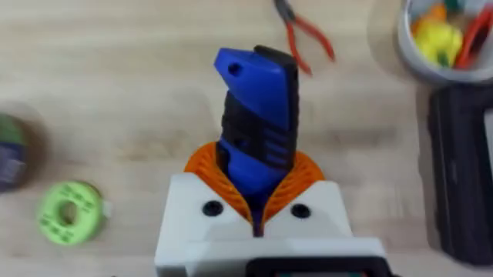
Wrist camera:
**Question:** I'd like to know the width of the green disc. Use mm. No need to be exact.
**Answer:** 91 millimeters wide.

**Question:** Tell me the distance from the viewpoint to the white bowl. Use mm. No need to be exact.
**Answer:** It's about 374 millimeters away.

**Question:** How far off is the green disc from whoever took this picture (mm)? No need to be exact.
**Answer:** The green disc sits about 425 millimeters away.

